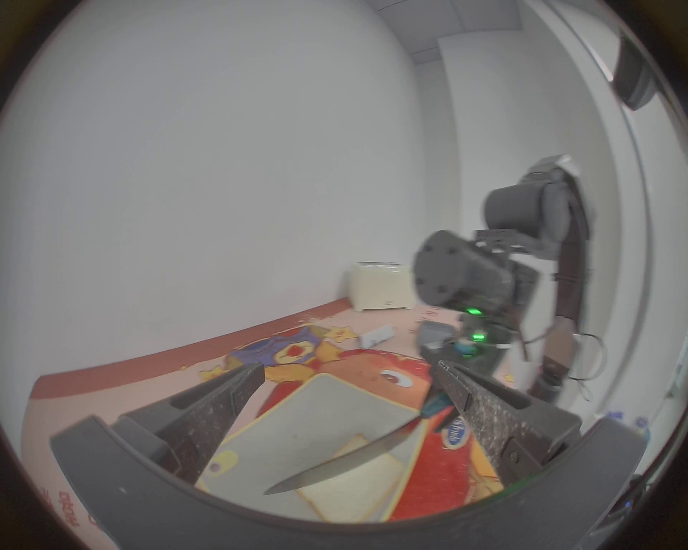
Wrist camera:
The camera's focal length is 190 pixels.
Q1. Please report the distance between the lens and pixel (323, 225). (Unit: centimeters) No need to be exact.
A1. 63 cm

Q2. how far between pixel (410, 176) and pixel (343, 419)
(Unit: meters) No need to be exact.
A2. 1.26 m

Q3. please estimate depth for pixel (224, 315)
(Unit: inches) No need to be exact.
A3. 16 in

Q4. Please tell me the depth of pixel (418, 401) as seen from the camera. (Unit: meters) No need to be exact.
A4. 0.25 m

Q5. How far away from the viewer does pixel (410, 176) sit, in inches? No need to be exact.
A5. 42 in

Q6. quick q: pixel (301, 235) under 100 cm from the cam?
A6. Yes

